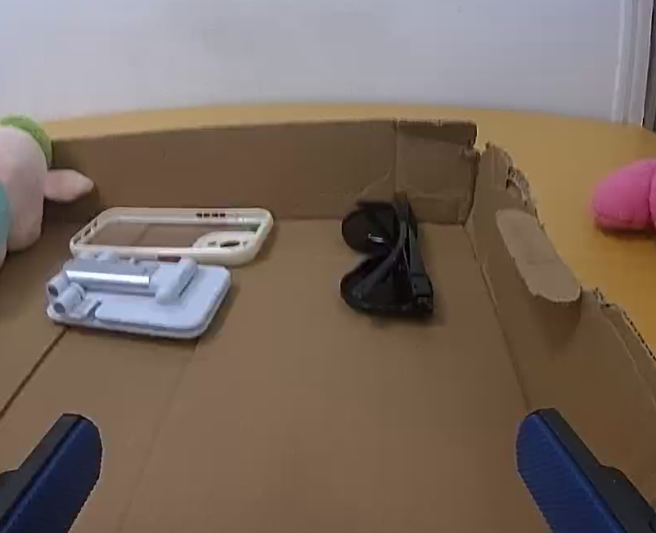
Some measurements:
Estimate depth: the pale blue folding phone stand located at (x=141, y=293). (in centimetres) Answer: It's roughly 26.8 cm from the lens.
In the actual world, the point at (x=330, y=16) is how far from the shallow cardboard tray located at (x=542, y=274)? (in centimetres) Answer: About 72.0 cm apart.
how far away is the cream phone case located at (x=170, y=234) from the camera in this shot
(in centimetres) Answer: 36.5 cm, roughly.
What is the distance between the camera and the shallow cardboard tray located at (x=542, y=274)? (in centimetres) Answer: The camera is 19.0 cm from the shallow cardboard tray located at (x=542, y=274).
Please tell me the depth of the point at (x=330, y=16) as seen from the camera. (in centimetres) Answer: It's roughly 76.9 cm from the lens.
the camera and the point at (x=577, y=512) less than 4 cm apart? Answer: Nope.
